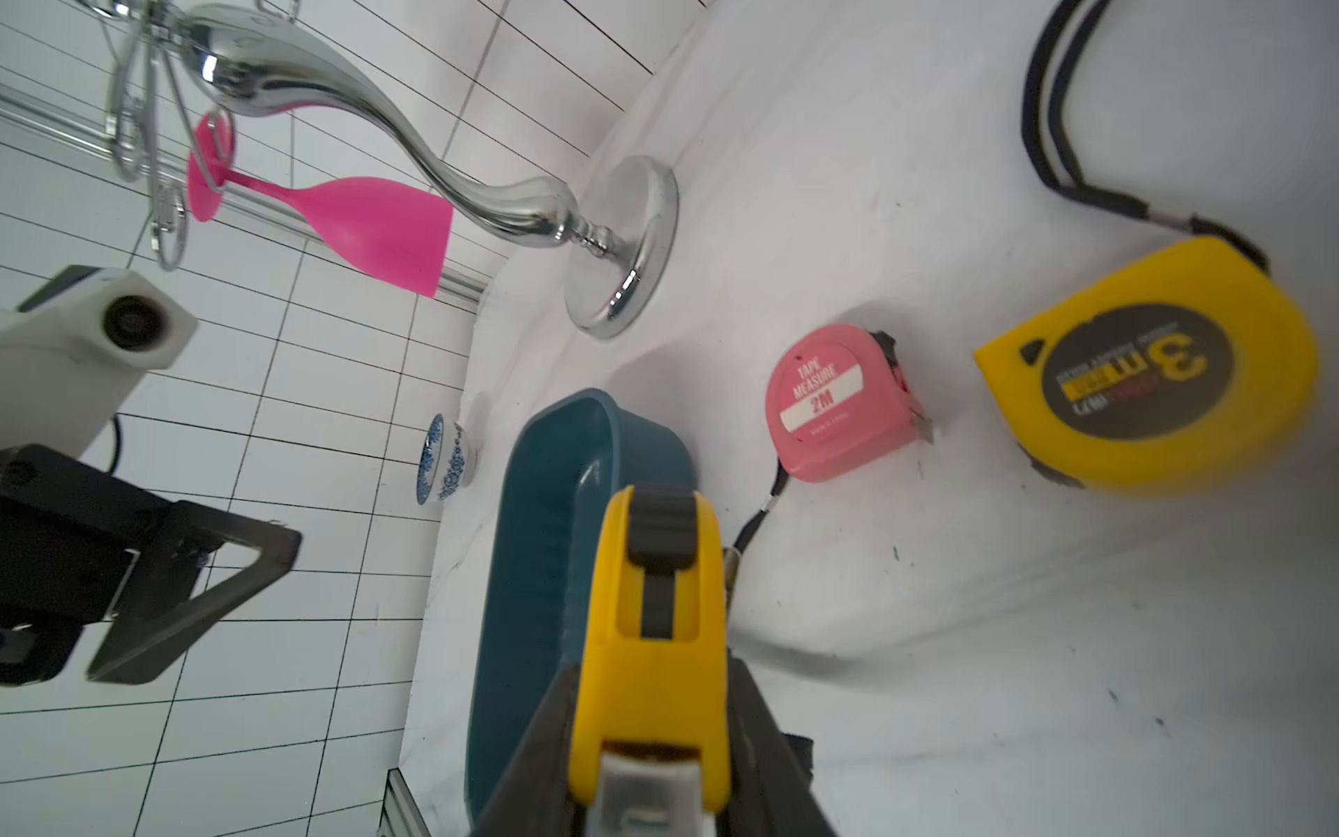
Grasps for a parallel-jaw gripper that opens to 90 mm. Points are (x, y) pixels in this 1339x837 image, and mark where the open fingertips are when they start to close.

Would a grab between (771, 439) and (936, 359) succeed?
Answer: Yes

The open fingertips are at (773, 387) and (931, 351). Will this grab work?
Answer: Yes

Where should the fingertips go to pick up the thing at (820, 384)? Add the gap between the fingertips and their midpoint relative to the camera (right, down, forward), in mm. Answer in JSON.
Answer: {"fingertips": [[821, 513], [837, 314]], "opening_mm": 88, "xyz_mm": [81, -4, 214]}

